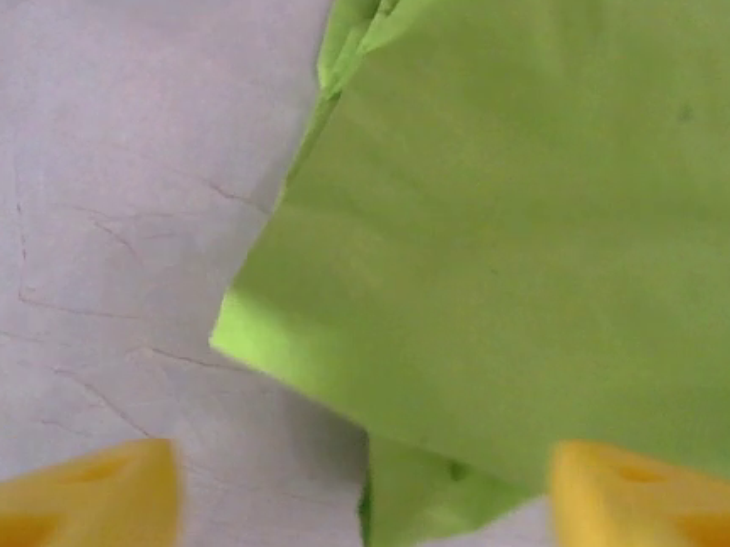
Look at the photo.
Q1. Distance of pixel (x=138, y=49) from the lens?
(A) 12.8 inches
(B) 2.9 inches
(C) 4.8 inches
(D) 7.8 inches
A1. D

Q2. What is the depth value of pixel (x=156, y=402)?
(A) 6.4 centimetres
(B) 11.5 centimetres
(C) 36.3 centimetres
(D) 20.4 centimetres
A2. D

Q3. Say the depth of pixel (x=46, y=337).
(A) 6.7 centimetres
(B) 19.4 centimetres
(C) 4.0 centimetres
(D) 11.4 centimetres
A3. B

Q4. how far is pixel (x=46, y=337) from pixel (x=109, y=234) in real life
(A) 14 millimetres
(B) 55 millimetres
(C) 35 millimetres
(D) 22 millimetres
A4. C

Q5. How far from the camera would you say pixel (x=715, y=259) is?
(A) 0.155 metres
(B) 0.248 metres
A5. B

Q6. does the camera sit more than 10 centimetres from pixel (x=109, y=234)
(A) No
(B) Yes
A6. B

